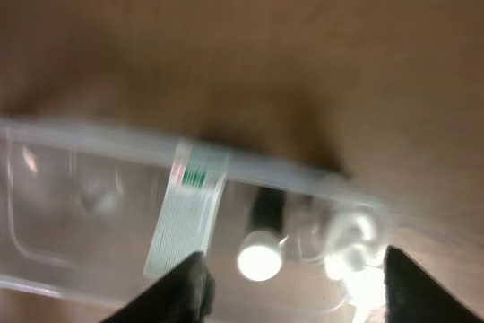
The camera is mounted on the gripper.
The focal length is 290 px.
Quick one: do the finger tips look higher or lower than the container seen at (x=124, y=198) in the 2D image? lower
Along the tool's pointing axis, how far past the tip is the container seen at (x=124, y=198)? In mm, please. 198
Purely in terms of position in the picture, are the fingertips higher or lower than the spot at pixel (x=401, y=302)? higher
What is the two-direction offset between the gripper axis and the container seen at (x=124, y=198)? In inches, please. 7.0 to the left / 3.9 down
